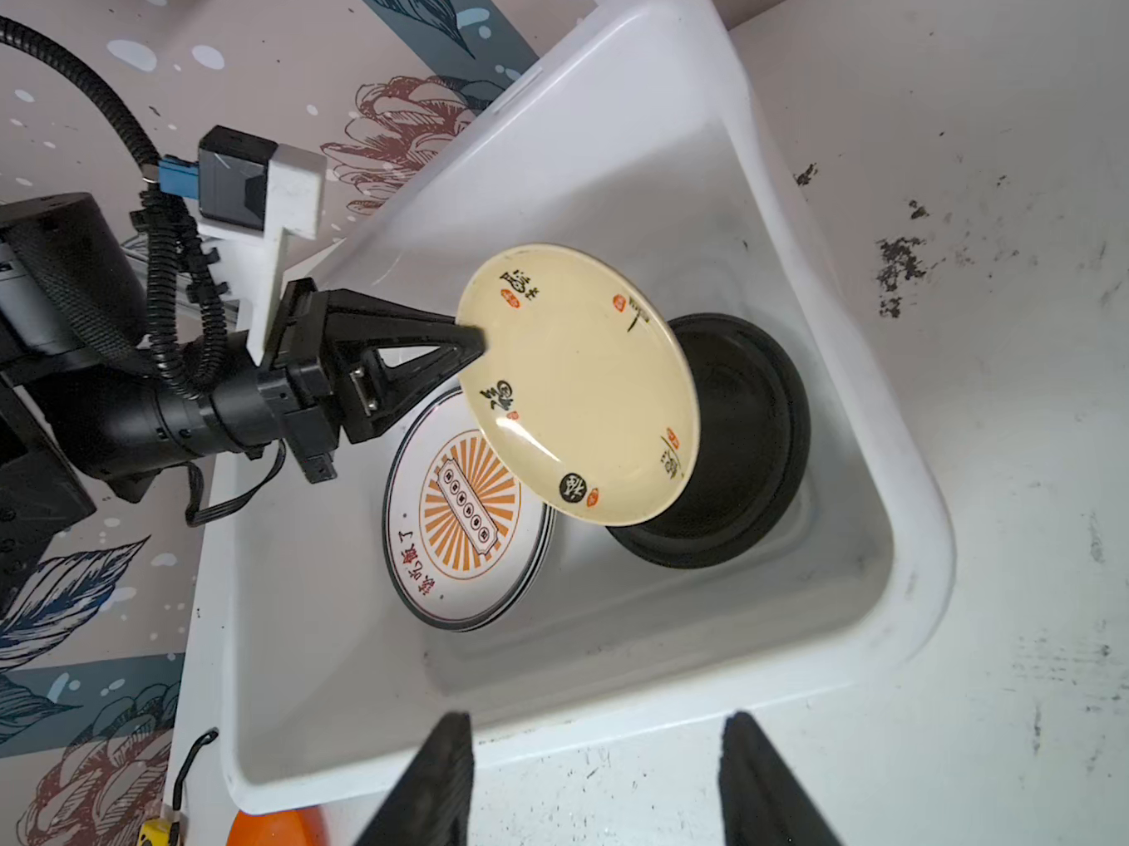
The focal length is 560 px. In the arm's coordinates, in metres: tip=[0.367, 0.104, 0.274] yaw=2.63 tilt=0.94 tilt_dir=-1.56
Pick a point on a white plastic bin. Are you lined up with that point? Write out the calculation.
White plastic bin: pixel (623, 159)
Going straight down, the gripper lands at: (785, 676)
Error right in the image ≈ -0.087 m
Error up in the image ≈ 0.273 m
Image right, in the arm's axes = (cos(yaw), sin(yaw)) = (cos(2.63), sin(2.63)) = (-0.872, 0.490)
Image up, in the arm's axes = (-sin(yaw), cos(yaw)) = (-0.490, -0.872)
Move = error right × image right + error up × image up = -0.087 × (-0.872, 0.490) + 0.273 × (-0.490, -0.872) = (-0.058, -0.281) m
New position = tip + move = (0.367, 0.104) + (-0.058, -0.281) = (0.309, -0.177) m
Distance to move = √((-0.058)² + (-0.281)²) = 0.287 m
Lined up (within 0.02 m)? 0.287 ≥ 0.02, so no
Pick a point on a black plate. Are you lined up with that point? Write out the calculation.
Black plate: pixel (727, 509)
Going straight down, the gripper lands at: (785, 676)
Error right in the image ≈ -0.060 m
Error up in the image ≈ 0.072 m
Image right, in the arm's axes = (cos(yaw), sin(yaw)) = (cos(2.63), sin(2.63)) = (-0.872, 0.490)
Image up, in the arm's axes = (-sin(yaw), cos(yaw)) = (-0.490, -0.872)
Move = error right × image right + error up × image up = -0.060 × (-0.872, 0.490) + 0.072 × (-0.490, -0.872) = (0.017, -0.092) m
New position = tip + move = (0.367, 0.104) + (0.017, -0.092) = (0.384, 0.012) m
Distance to move = √(0.017² + (-0.092)²) = 0.094 m
Lined up (within 0.02 m)? 0.094 ≥ 0.02, so no
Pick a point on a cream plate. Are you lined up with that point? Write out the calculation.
Cream plate: pixel (578, 388)
Going straight down, the gripper lands at: (785, 676)
Error right in the image ≈ -0.111 m
Error up in the image ≈ 0.129 m
Image right, in the arm's axes = (cos(yaw), sin(yaw)) = (cos(2.63), sin(2.63)) = (-0.872, 0.490)
Image up, in the arm's axes = (-sin(yaw), cos(yaw)) = (-0.490, -0.872)
Move = error right × image right + error up × image up = -0.111 × (-0.872, 0.490) + 0.129 × (-0.490, -0.872) = (0.034, -0.167) m
New position = tip + move = (0.367, 0.104) + (0.034, -0.167) = (0.401, -0.063) m
Distance to move = √(0.034² + (-0.167)²) = 0.170 m
Lined up (within 0.02 m)? 0.170 ≥ 0.02, so no
